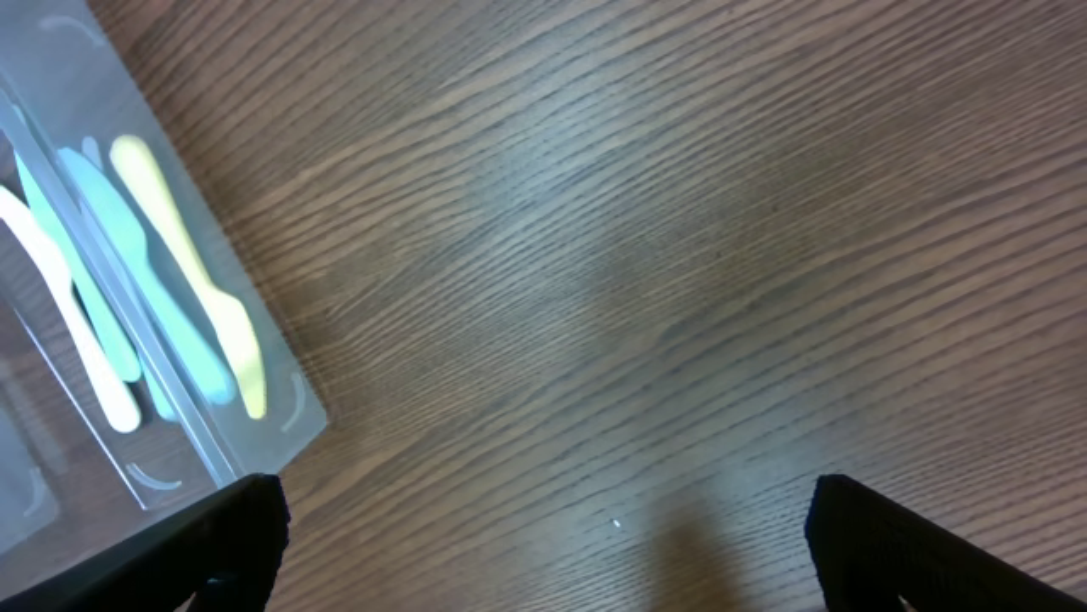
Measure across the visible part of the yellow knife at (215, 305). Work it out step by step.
Physical span ≈ 16.6 cm
Edges: (124, 136), (266, 398)
Span in the image = √((266 - 124)² + (398 - 136)²) = 298 px
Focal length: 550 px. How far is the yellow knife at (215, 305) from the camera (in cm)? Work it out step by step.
Distance from the camera = focal length · physical span / span in the image = 550 · 16.6 / 298 = 30.6 cm
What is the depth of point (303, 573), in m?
0.357
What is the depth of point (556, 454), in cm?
31.2
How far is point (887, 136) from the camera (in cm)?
25.5
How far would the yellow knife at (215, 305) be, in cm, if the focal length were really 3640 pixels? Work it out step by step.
Distance from the camera = focal length · physical span / span in the image = 3640 · 16.6 / 298 = 202.8 cm
